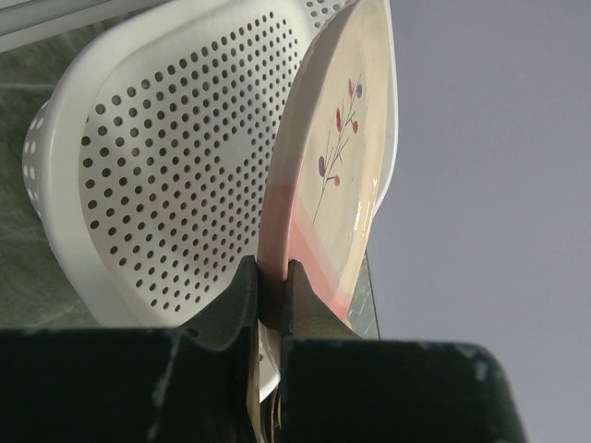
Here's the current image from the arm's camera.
straight-line distance the pink-and-cream sprig plate at column 332, row 175 to the spot at pixel column 48, row 309: 18 cm
the pink-and-cream sprig plate at column 332, row 175 depth from viewpoint: 19 cm
greater camera distance (the spot at pixel column 520, row 42, the spot at pixel column 328, row 271): The spot at pixel column 520, row 42
which nearer the spot at pixel column 108, row 307 vs the spot at pixel column 48, row 309: The spot at pixel column 108, row 307
distance from camera to the spot at pixel column 393, row 195: 56 cm
depth to the spot at pixel column 420, row 324: 72 cm
